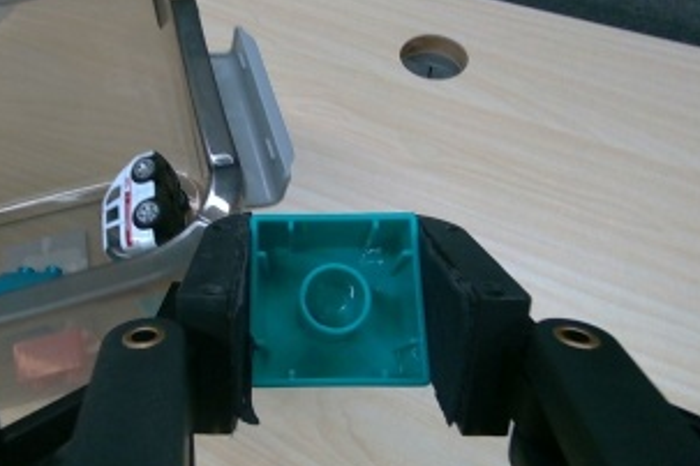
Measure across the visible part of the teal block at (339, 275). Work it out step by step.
Real size ≈ 3.1 cm
Opposite edges: (339, 215), (339, 384)
Size in pixels = 384 − 215 = 169 px
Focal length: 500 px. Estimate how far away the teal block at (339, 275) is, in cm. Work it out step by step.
Depth = focal length × real size ÷ size in pixels = 500 × 3.1 ÷ 169 = 9.2 cm
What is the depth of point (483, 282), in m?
0.075
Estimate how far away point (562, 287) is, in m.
0.275
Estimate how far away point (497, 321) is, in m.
0.072
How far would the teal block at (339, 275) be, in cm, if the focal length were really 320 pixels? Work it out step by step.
Depth = focal length × real size ÷ size in pixels = 320 × 3.1 ÷ 169 = 5.9 cm
